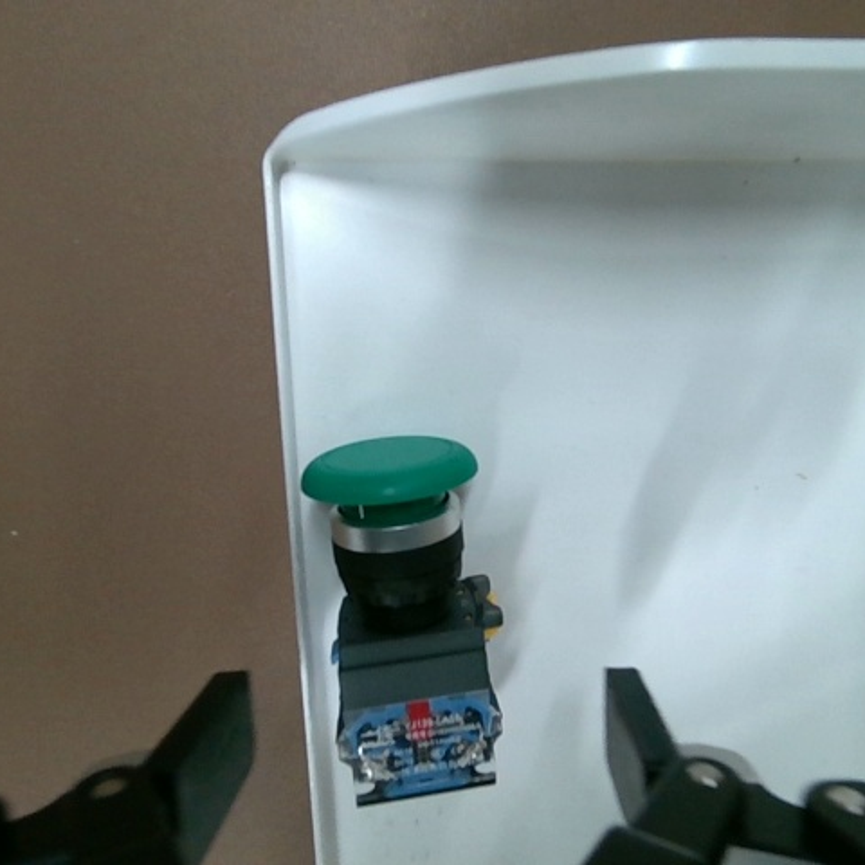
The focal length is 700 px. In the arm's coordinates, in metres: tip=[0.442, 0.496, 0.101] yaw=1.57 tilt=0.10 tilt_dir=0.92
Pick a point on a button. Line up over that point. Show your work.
Button: at (406, 613)
Where the gripper would land: (425, 656)
Offset right in the picture ≈ -0.004 m
Offset up in the picture ≈ 0.009 m
Picture right, in the arm's axes = (cos(yaw), sin(yaw)) = (cos(1.57), sin(1.57)) = (0.001, 1.000)
Picture up, in the arm's axes = (-sin(yaw), cos(yaw)) = (-1.000, 0.001)
Move = offset right × picture right + offset up × picture up = -0.004 × (0.001, 1.000) + 0.009 × (-1.000, 0.001) = (-0.009, -0.004) m
Target = tip + move = (0.442, 0.496) + (-0.009, -0.004) = (0.433, 0.492) m
Length of the move = √((-0.009)² + (-0.004)²) = 0.010 m
Already lined up (within 0.02 m)? 0.010 < 0.02, so yes
